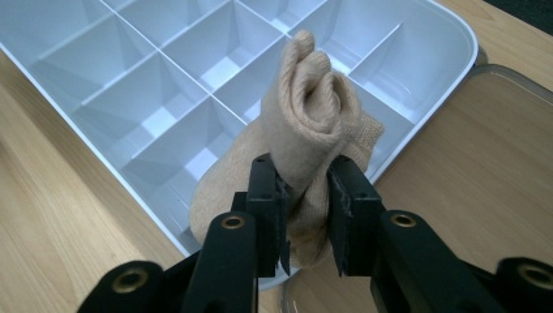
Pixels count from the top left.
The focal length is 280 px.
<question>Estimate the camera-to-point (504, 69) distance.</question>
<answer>27.9 centimeters</answer>
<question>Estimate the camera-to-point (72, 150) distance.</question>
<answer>25.2 centimeters</answer>
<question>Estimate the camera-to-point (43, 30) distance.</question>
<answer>24.9 centimeters</answer>
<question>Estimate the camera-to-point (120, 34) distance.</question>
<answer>25.1 centimeters</answer>
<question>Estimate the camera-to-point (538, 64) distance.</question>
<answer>28.1 centimeters</answer>
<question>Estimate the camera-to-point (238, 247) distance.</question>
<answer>5.9 centimeters</answer>
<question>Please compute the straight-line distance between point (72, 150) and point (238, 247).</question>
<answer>26.1 centimeters</answer>
